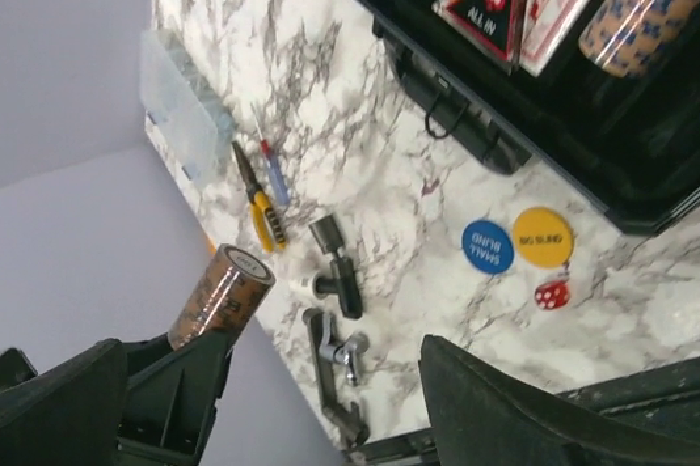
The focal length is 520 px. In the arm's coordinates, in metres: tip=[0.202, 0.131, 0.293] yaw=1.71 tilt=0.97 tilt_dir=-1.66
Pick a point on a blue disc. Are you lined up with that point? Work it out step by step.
Blue disc: pixel (486, 244)
Going straight down, the gripper lands at: (694, 129)
Offset right in the picture ≈ -0.107 m
Offset up in the picture ≈ -0.137 m
Picture right, in the arm's axes = (cos(yaw), sin(yaw)) = (cos(1.71), sin(1.71)) = (-0.139, 0.990)
Picture up, in the arm's axes = (-sin(yaw), cos(yaw)) = (-0.990, -0.139)
Move = offset right × picture right + offset up × picture up = -0.107 × (-0.139, 0.990) + (-0.137) × (-0.990, -0.139) = (0.151, -0.087) m
Target = tip + move = (0.202, 0.131) + (0.151, -0.087) = (0.353, 0.044) m
Length of the move = √(0.151² + (-0.087)²) = 0.174 m
Lined up (within 0.02 m)? 0.174 ≥ 0.02, so no
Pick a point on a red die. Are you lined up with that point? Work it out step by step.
Red die: pixel (553, 293)
Going straight down, the gripper lands at: (694, 129)
Offset right in the picture ≈ -0.039 m
Offset up in the picture ≈ -0.142 m
Picture right, in the arm's axes = (cos(yaw), sin(yaw)) = (cos(1.71), sin(1.71)) = (-0.139, 0.990)
Picture up, in the arm's axes = (-sin(yaw), cos(yaw)) = (-0.990, -0.139)
Move = offset right × picture right + offset up × picture up = -0.039 × (-0.139, 0.990) + (-0.142) × (-0.990, -0.139) = (0.146, -0.019) m
Target = tip + move = (0.202, 0.131) + (0.146, -0.019) = (0.348, 0.112) m
Length of the move = √(0.146² + (-0.019)²) = 0.147 m
Lined up (within 0.02 m)? 0.147 ≥ 0.02, so no
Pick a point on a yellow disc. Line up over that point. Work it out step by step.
Yellow disc: pixel (544, 241)
Going straight down, the gripper lands at: (694, 129)
Offset right in the picture ≈ -0.063 m
Offset up in the picture ≈ -0.111 m
Picture right, in the arm's axes = (cos(yaw), sin(yaw)) = (cos(1.71), sin(1.71)) = (-0.139, 0.990)
Picture up, in the arm's axes = (-sin(yaw), cos(yaw)) = (-0.990, -0.139)
Move = offset right × picture right + offset up × picture up = -0.063 × (-0.139, 0.990) + (-0.111) × (-0.990, -0.139) = (0.119, -0.047) m
Target = tip + move = (0.202, 0.131) + (0.119, -0.047) = (0.321, 0.084) m
Length of the move = √(0.119² + (-0.047)²) = 0.128 m
Lined up already (within 0.02 m)? 0.128 ≥ 0.02, so no
